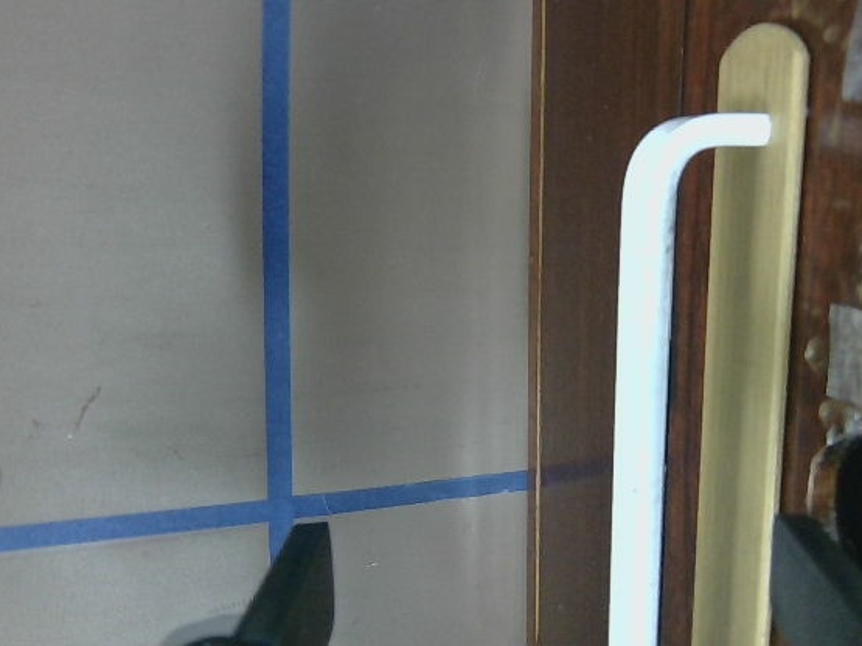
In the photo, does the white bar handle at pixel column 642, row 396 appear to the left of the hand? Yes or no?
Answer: no
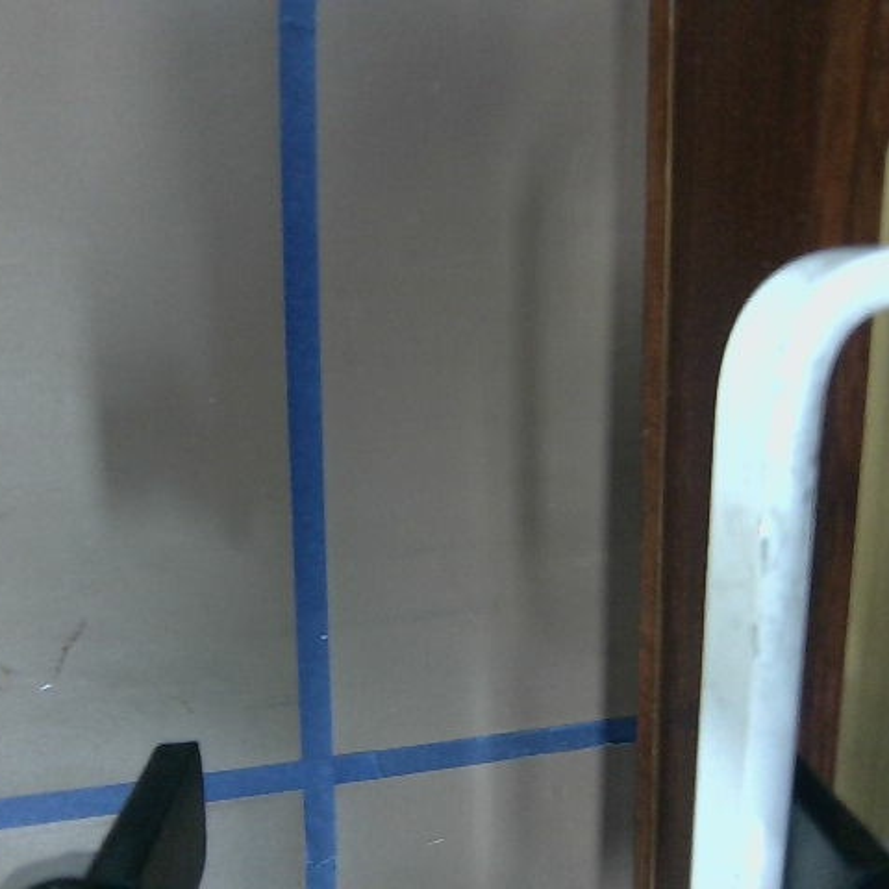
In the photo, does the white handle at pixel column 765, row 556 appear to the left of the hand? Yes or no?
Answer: no
